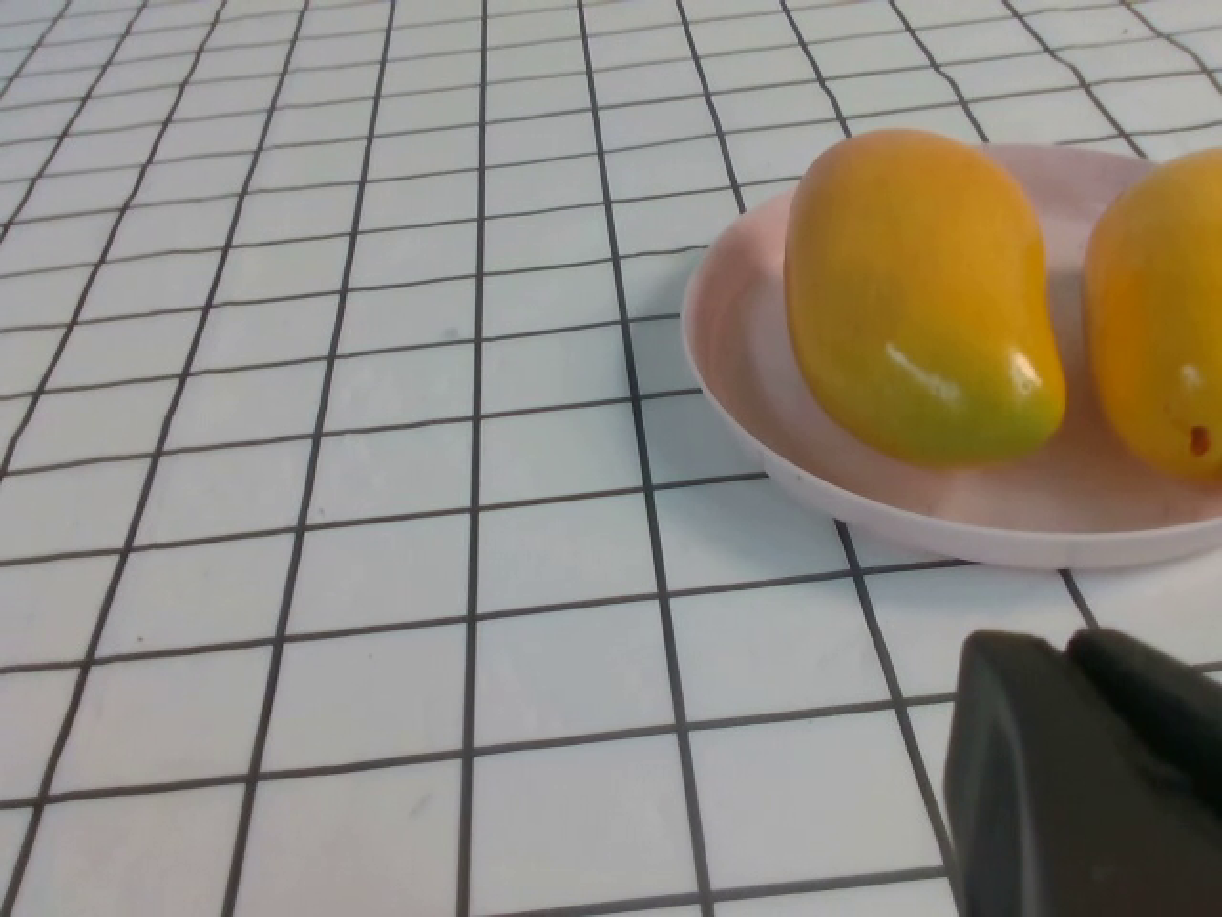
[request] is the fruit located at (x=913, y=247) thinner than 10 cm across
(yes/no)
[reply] yes
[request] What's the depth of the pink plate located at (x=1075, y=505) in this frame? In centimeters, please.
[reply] Depth: 29.5 cm.
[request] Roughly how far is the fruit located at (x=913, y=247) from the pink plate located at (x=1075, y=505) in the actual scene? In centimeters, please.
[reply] Best guess: 7.7 cm.
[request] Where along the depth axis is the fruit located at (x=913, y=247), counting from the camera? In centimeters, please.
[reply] I'd estimate 28.8 cm.
